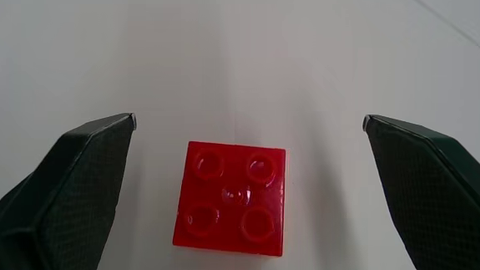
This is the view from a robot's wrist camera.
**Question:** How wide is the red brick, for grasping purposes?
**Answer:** Approximately 0.029 meters

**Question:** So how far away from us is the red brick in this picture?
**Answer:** Approximately 0.093 meters

